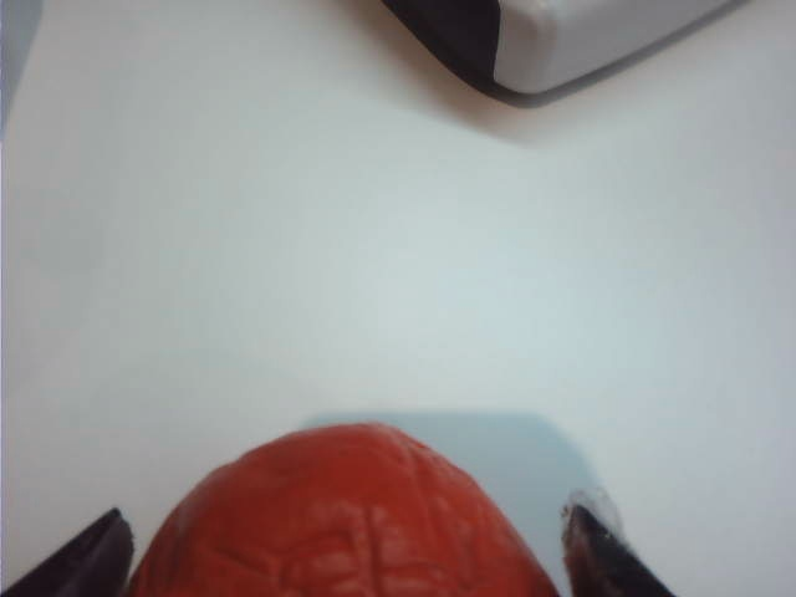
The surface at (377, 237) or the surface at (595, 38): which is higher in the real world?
the surface at (595, 38)

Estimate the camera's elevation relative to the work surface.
15.2 cm

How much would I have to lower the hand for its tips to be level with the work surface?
5.1 cm

